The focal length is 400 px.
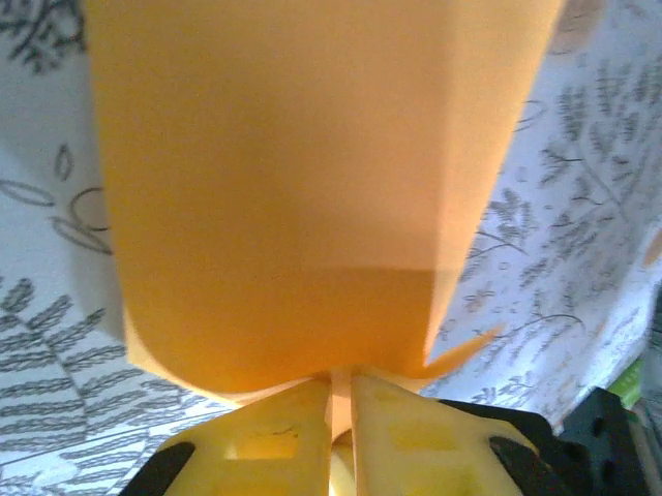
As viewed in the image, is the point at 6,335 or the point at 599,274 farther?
the point at 599,274

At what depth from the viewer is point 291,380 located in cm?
10.7

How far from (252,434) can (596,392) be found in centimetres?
13.0

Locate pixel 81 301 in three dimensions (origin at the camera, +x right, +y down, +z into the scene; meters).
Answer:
(-0.044, 0.009, 0.069)

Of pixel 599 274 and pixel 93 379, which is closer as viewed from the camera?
pixel 93 379

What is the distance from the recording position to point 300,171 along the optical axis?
0.081m

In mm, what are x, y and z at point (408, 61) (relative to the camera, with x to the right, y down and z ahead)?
(15, -39, 83)

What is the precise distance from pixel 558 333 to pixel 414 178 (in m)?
0.174

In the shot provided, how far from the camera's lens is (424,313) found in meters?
0.130

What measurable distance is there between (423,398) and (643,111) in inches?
6.22

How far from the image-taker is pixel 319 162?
82 millimetres

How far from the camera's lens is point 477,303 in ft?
0.497

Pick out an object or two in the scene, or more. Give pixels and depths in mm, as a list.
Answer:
- paper [290, 207]: 83 mm

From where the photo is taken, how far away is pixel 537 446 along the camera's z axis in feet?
0.407

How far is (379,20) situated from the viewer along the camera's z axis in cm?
7.5

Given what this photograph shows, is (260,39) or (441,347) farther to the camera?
(441,347)

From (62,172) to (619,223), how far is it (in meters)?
0.232

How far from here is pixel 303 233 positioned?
0.088m
